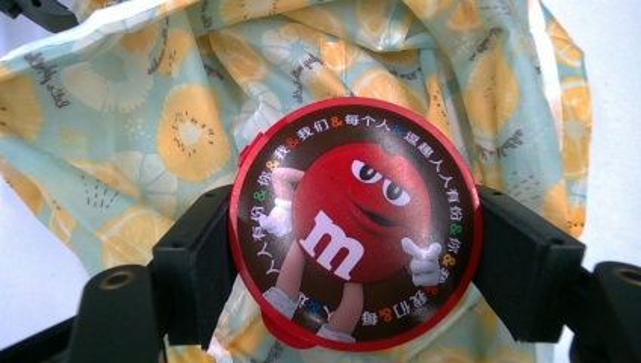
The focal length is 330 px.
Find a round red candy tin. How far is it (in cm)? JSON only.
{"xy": [354, 209], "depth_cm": 8.3}
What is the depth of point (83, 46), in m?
0.121
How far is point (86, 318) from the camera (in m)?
0.054
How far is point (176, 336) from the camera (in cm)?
6.9
